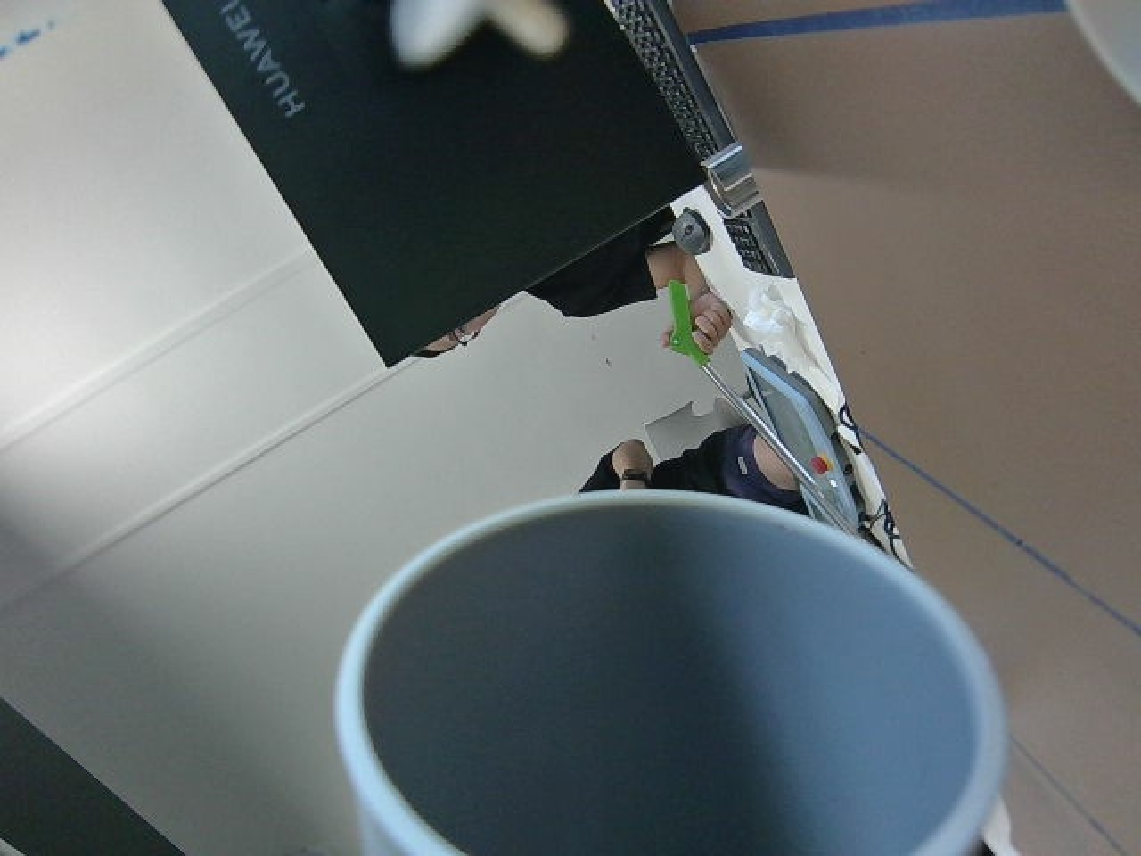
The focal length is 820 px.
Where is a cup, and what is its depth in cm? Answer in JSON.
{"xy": [615, 673], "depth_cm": 15.7}
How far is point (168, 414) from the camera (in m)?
2.552
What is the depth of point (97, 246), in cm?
235.2
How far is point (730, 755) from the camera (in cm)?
15.8
